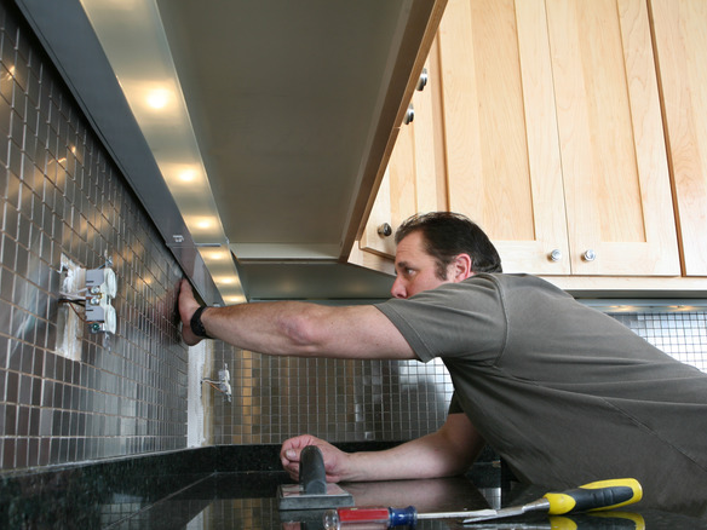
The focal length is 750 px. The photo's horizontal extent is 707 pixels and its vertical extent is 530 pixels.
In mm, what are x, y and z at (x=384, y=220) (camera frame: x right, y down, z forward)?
(76, -109, 1839)

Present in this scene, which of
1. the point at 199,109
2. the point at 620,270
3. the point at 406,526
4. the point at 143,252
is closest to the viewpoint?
the point at 406,526

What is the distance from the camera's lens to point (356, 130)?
3.46ft

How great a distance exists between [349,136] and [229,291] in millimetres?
718

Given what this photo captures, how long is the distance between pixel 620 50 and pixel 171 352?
1548 mm

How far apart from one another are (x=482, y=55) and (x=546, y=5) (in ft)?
0.86

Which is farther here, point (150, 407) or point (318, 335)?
point (150, 407)

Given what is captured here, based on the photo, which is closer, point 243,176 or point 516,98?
point 243,176

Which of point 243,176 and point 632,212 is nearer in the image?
point 243,176

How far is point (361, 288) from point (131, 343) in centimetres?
113

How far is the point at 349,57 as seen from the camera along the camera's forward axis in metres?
0.85

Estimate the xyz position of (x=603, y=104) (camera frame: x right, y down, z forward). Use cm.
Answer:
(71, -46, 212)

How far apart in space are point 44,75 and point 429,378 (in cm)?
175

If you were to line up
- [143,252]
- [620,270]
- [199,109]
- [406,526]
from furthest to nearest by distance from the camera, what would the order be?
[620,270] → [143,252] → [199,109] → [406,526]

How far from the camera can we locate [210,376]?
2220 mm

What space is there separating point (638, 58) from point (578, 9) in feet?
0.75

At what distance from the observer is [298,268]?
6.18 ft

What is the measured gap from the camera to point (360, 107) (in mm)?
979

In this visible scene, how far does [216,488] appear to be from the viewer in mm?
1444

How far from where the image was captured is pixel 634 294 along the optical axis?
2280mm

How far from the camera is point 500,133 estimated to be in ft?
6.70

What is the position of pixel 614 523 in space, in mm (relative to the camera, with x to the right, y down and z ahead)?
(254, 252, 723)

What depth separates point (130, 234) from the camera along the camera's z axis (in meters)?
1.14
